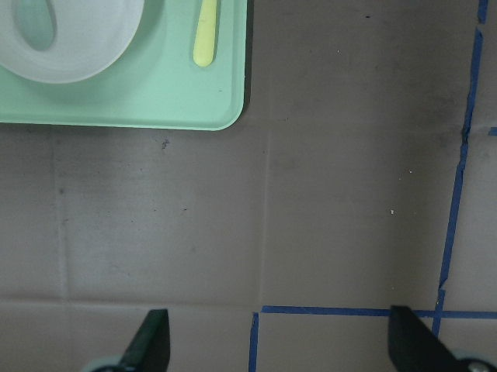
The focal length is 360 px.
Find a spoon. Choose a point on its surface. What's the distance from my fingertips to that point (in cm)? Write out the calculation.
Where the fingertips would meet: at (276, 316), depth ≈ 16.0 cm
Spoon: at (33, 15), depth ≈ 38.9 cm
Ahead = object depth − fingertip depth = 38.9 − 16.0 = 22.9 cm
Right of the fingertips ≈ -24.7 cm
Down from the fingertips ≈ -24.5 cm
Total distance = √(ahead² + right² + down²) = √(22.9² + (-24.7)² + (-24.5)²) = 41.7 cm
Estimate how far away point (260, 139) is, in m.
0.422
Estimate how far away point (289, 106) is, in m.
0.415
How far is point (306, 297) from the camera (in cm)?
46.3
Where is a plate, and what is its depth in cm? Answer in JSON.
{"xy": [95, 30], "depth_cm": 39.4}
